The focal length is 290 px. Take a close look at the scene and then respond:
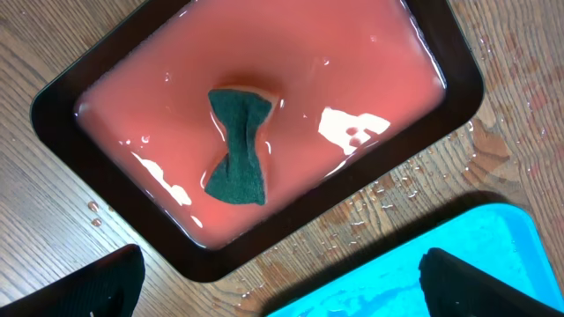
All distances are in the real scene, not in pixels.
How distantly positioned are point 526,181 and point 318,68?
22.6 cm

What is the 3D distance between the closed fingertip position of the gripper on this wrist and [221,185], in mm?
139

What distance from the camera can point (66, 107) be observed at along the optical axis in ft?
0.69

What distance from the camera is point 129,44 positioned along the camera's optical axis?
0.653 feet

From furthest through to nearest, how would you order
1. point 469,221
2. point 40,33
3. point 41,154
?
point 469,221 > point 41,154 > point 40,33

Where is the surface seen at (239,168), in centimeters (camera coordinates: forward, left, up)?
(21.9, 3.3, -0.7)

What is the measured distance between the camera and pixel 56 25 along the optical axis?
0.684 feet

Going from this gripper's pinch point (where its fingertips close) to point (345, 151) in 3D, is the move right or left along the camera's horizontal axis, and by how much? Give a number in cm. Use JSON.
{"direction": "right", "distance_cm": 5.4}

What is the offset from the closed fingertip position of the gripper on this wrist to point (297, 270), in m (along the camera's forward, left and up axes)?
(0.193, -0.015, -0.078)

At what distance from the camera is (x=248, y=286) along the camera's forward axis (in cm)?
29.1

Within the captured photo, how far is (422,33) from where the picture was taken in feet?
0.70

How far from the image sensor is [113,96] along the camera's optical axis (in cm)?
21.8

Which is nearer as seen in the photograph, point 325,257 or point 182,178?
point 182,178

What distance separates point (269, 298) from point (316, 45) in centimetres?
24.9

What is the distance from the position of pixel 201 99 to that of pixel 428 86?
0.591 feet

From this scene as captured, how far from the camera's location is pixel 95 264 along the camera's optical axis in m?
0.07

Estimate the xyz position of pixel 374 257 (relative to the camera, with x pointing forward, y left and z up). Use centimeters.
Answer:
(28.6, -9.2, -9.8)

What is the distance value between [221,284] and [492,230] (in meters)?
0.27

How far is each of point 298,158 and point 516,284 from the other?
0.28 m

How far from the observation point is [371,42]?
21.5cm

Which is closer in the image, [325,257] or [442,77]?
[442,77]

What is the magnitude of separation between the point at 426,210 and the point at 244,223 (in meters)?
0.17

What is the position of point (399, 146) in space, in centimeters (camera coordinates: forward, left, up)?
(22.6, -9.2, 1.0)

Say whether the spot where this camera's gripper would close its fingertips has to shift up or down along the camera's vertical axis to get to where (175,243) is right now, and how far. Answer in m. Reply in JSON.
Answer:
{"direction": "down", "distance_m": 0.039}

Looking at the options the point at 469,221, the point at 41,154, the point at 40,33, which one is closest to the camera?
the point at 40,33

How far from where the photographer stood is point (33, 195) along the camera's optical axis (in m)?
0.25

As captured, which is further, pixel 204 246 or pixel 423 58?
pixel 204 246
